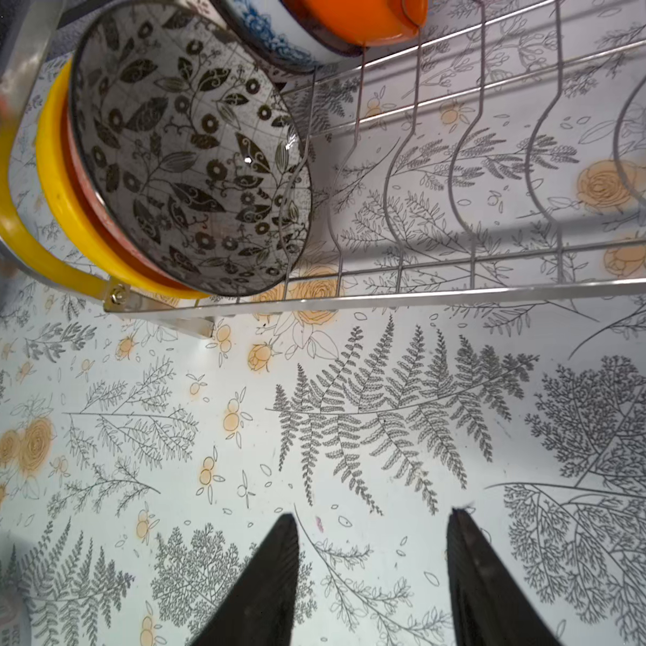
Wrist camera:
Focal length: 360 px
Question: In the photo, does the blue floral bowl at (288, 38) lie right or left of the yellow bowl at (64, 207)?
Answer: Right

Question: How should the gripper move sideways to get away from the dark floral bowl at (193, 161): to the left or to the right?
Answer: Right

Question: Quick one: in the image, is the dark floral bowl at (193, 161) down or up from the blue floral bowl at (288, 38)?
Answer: Down

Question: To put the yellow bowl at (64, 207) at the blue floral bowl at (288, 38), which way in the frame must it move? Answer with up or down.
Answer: Up

